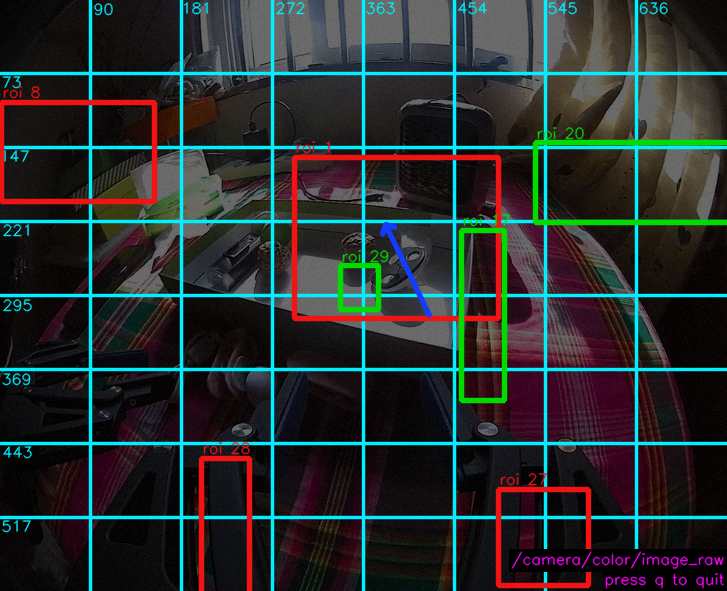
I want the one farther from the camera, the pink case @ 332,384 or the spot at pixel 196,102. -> spot at pixel 196,102
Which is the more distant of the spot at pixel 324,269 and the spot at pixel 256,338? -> spot at pixel 324,269
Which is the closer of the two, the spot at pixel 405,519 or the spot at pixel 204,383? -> spot at pixel 405,519
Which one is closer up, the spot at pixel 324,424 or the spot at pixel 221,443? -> spot at pixel 221,443
